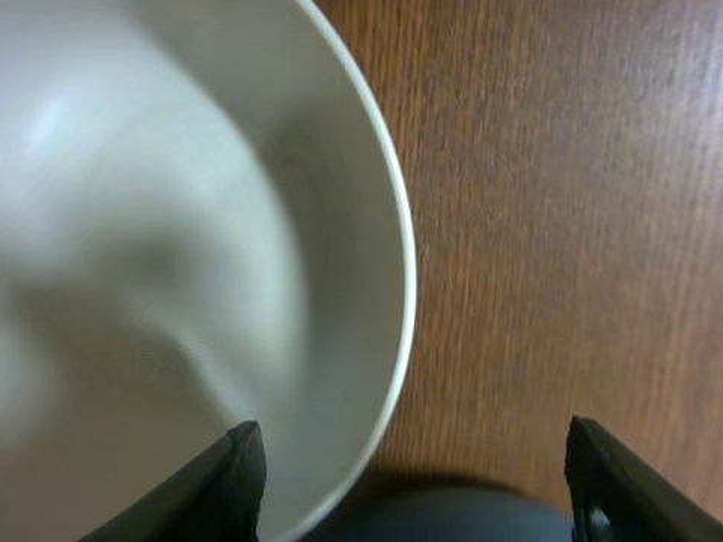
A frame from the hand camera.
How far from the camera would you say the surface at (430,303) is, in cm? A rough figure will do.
Depth: 17 cm.
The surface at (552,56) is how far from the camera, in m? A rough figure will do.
It's 0.15 m away.
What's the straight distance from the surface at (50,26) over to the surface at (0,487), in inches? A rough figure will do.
Somewhere around 6 in.
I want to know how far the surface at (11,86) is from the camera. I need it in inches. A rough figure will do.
It's 7 in away.
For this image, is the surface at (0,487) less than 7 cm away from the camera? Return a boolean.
False
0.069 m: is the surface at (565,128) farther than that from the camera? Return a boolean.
True
